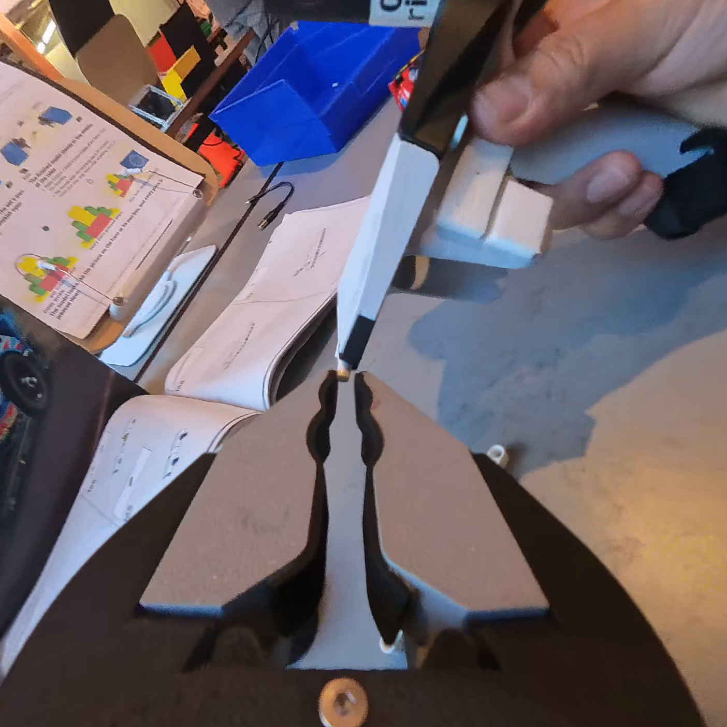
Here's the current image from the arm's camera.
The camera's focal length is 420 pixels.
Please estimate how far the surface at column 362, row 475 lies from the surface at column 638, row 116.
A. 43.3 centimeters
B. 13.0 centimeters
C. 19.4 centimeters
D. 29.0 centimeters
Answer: C
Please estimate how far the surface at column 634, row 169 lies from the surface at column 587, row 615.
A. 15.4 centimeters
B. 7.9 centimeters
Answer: A
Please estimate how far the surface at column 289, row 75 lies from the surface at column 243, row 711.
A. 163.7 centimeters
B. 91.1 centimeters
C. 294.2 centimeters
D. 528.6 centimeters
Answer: B
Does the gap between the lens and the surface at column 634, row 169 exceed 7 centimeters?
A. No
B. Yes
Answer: B
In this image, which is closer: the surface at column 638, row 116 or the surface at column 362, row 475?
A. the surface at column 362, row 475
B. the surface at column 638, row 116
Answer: B
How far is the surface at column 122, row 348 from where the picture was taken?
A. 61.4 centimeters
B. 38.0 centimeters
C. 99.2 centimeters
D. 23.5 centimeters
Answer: A
